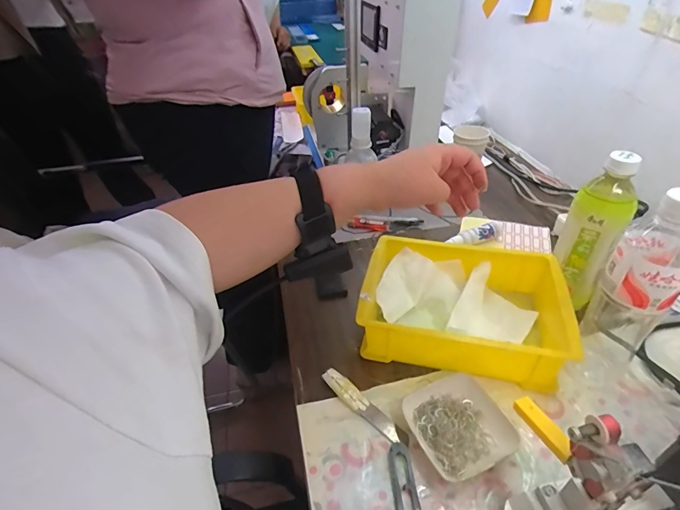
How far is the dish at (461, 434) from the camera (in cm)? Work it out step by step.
Edge pixels: (434, 382), (489, 468)
Physical span parallel to the image plane ~ 10.9 cm
Apparent span = sqrt((489 - 434)**2 + (468 - 382)**2) = 102 px
Focal length ~ 380 px
Distance from the camera = focal length * physical span / apparent span = 380 * 10.9 / 102 = 40.6 cm
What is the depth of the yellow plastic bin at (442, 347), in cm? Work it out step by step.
Edge pixels: (358, 298), (579, 331)
Physical span parallel to the image plane ~ 29.7 cm
Apparent span = sqrt((579 - 358)**2 + (331 - 298)**2) = 223 px
Distance from the camera = focal length * physical span / apparent span = 380 * 29.7 / 223 = 50.6 cm
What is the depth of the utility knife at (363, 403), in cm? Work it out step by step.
Edge pixels: (328, 369), (407, 445)
Physical span parallel to the image plane ~ 12.5 cm
Apparent span = sqrt((407 - 328)**2 + (445 - 369)**2) = 110 px
Distance from the camera = focal length * physical span / apparent span = 380 * 12.5 / 110 = 43.2 cm
